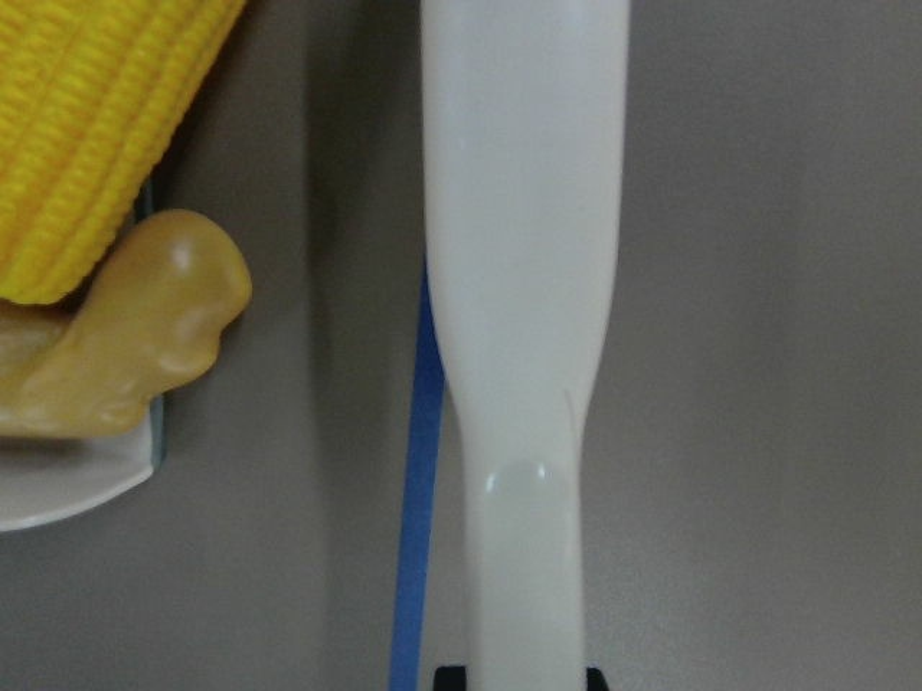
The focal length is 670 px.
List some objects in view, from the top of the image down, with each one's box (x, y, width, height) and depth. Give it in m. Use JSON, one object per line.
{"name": "yellow corn cob", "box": [0, 0, 245, 304], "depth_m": 0.155}
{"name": "tan ginger root", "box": [0, 210, 252, 228], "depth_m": 0.180}
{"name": "blue tape strip", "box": [389, 272, 56, 419], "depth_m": 0.216}
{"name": "white plate", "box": [0, 403, 161, 130], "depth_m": 0.198}

